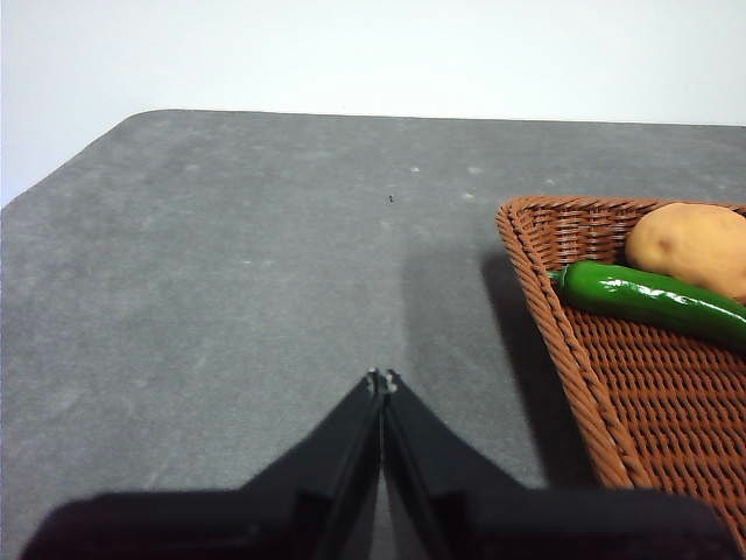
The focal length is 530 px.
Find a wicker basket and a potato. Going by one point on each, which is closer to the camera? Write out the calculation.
Wicker basket: at (653, 398), depth ~ 28.1 cm
Potato: at (690, 247), depth ~ 31.8 cm
Compare the depths: 28.1 < 31.8
Closer to the camera: wicker basket
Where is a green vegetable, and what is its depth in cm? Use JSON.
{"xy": [653, 299], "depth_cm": 31.9}
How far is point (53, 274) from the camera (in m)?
0.38
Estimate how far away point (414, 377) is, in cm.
30.5
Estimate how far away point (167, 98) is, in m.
0.72
